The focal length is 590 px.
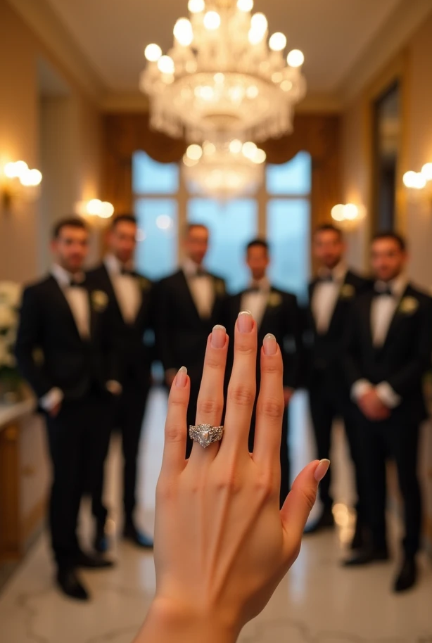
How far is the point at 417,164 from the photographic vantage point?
15.3ft

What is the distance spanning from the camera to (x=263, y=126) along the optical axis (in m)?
5.68

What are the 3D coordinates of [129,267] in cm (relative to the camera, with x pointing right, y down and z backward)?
(-56, -35, -389)

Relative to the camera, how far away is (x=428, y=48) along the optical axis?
4.45 meters

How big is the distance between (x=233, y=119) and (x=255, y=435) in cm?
419

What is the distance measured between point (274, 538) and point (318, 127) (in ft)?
25.2

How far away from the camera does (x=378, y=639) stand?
2402 millimetres

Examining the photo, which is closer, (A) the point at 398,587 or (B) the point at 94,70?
(A) the point at 398,587

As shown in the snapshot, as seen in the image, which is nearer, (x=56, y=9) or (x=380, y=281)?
(x=380, y=281)

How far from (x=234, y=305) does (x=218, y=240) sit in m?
5.96

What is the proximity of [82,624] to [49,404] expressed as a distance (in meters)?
0.98

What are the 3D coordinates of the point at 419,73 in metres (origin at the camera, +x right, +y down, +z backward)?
(1.60, -1.94, -4.69)

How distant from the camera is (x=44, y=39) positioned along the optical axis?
497 cm

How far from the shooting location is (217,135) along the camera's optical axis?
16.7 feet

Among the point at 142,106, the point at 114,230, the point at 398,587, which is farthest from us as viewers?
the point at 142,106

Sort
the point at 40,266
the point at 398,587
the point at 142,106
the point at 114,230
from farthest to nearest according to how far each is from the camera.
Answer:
1. the point at 142,106
2. the point at 40,266
3. the point at 114,230
4. the point at 398,587

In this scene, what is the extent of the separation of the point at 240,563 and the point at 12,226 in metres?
3.91

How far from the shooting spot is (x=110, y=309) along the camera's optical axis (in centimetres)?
350

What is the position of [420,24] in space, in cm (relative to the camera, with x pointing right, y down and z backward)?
(158, -230, -464)

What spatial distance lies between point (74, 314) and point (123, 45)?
376 cm

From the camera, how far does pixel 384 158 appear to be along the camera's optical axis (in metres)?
6.58

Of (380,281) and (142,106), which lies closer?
(380,281)

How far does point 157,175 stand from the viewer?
28.0 ft
